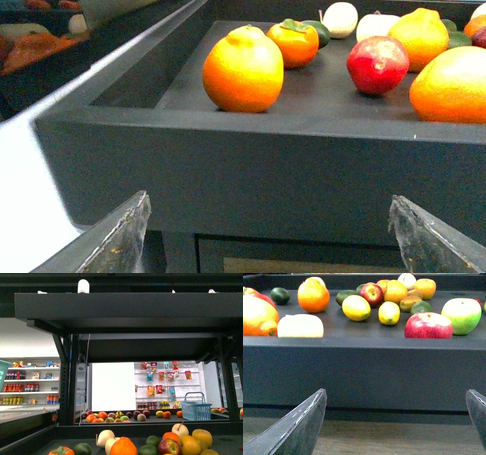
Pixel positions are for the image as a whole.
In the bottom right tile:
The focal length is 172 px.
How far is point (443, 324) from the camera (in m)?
0.284
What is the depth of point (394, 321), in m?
0.428
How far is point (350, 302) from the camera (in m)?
0.443
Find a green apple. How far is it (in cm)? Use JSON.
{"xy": [461, 316], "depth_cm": 34.9}
